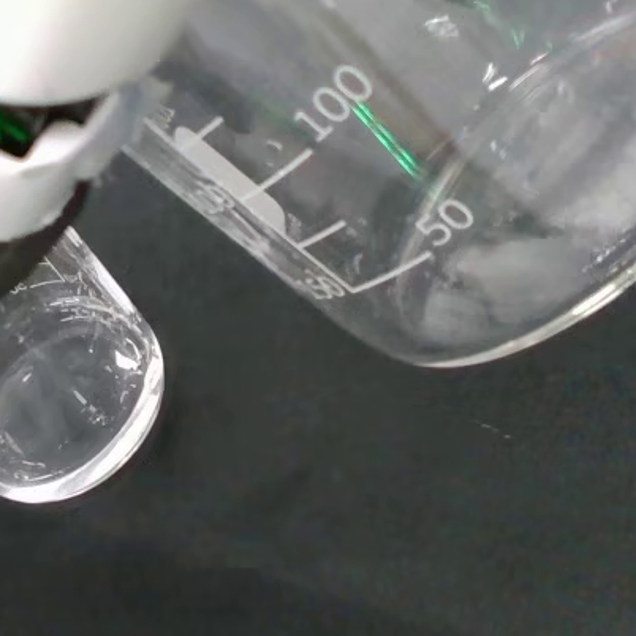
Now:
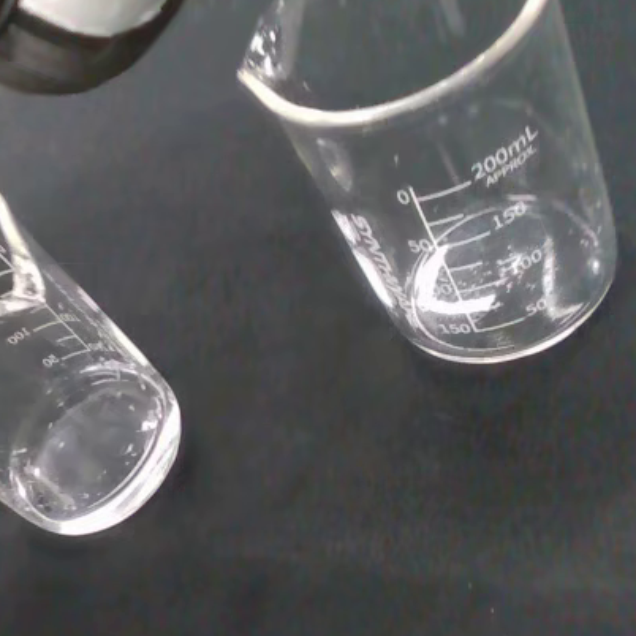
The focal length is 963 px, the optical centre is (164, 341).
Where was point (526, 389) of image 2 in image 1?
[597, 411]
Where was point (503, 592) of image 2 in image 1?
out of view
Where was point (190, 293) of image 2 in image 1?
[194, 220]
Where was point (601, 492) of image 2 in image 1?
out of view
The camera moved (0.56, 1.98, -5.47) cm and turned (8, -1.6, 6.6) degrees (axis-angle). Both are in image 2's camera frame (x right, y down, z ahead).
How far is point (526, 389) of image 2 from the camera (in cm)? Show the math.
Same point in image 1: (597, 411)
Lens distortion: small
Without the rotation = (597, 411) rotated by (-8, 1.6, -6.6) degrees = (651, 496)
Disparity in x = 651 − 526 = 125 px
Pixels from centre = 651 − 164 = 487 px
Depth = (focal length × move right − pixels from centre × move ahead) ÷ disparity = (963 × 0.56 − 487 × (-5.47)) ÷ 125 = (539.28 − (-2663.89)) ÷ 125 = 3203.17 ÷ 125 = 25.6 cm
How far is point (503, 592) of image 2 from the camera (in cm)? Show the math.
Same point in image 1: out of view, so can't triangulate
Depth by eye ≈ 23.2 cm
